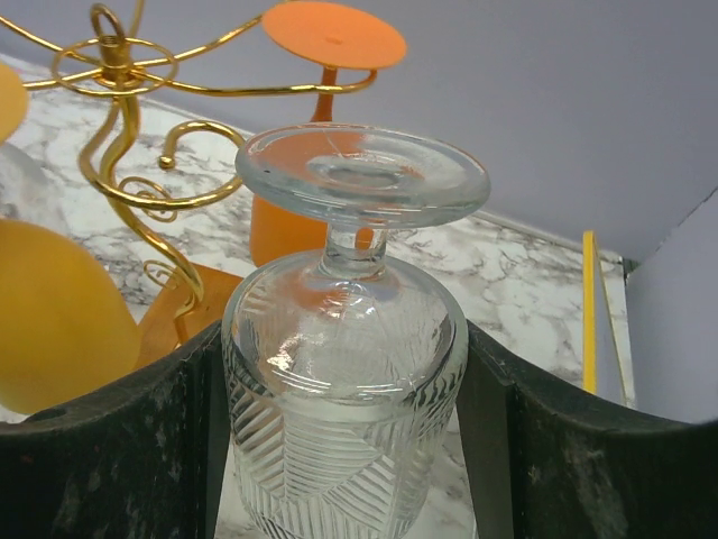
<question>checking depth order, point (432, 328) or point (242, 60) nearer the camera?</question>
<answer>Point (432, 328).</answer>
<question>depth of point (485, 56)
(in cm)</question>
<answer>Roughly 53.7 cm.</answer>
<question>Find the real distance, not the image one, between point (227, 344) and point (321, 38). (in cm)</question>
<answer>Roughly 17.7 cm.</answer>
